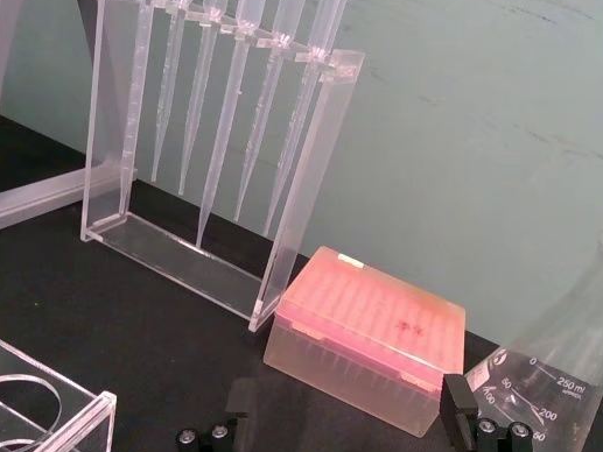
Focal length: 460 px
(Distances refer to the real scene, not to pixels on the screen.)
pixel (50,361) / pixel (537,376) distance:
277 mm
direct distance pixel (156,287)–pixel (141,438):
122 mm
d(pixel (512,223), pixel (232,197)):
442 mm
